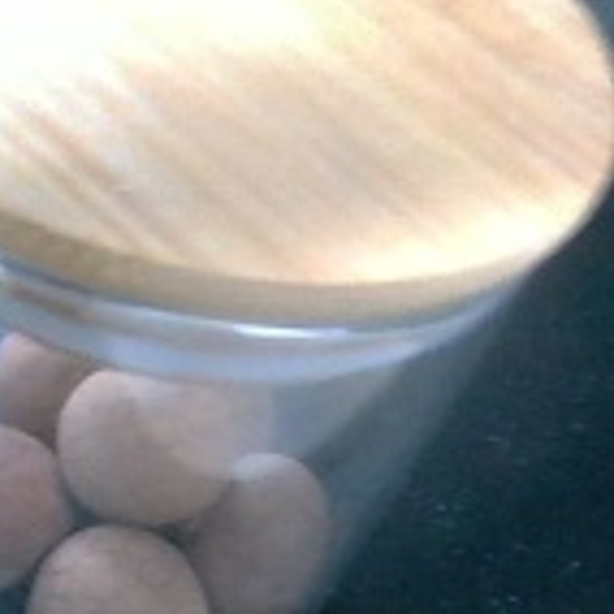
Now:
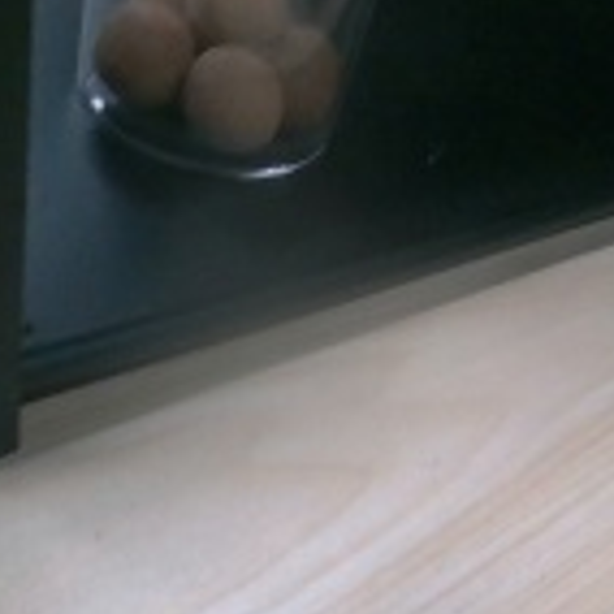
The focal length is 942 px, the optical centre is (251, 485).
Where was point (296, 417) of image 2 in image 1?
out of view
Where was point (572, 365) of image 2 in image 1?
out of view
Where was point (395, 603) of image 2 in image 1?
out of view
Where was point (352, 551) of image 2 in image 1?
out of view
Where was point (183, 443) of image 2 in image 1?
out of view
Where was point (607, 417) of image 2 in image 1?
out of view
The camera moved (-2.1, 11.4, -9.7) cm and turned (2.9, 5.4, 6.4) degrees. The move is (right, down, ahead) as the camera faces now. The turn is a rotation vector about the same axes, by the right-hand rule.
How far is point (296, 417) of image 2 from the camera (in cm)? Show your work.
Match in image 1: out of view, so can't triangulate
Depth by eye ~ 19.1 cm
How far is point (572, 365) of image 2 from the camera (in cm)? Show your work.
Match in image 1: out of view, so can't triangulate
Depth by eye ~ 22.0 cm
